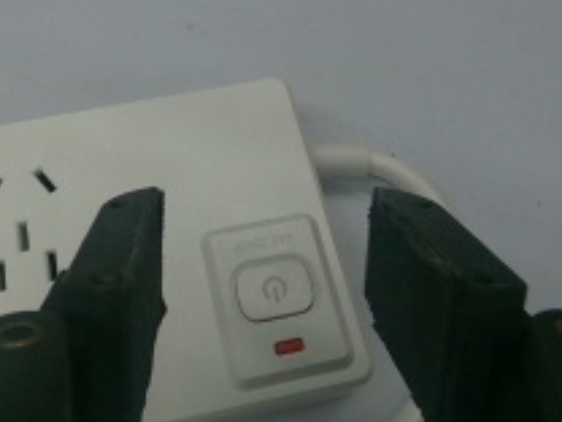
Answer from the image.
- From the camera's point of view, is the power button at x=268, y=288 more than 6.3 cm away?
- Yes.
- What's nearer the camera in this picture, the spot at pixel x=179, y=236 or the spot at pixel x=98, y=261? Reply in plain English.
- The spot at pixel x=179, y=236 and the spot at pixel x=98, y=261 differ in depth, and the closer of them is the spot at pixel x=98, y=261.
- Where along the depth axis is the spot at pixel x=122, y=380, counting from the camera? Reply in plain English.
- The estimated depth of the spot at pixel x=122, y=380 from the camera is 7.2 cm.
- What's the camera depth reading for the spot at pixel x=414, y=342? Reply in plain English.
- Relative to the camera, the spot at pixel x=414, y=342 sits at a depth of 8.7 cm.
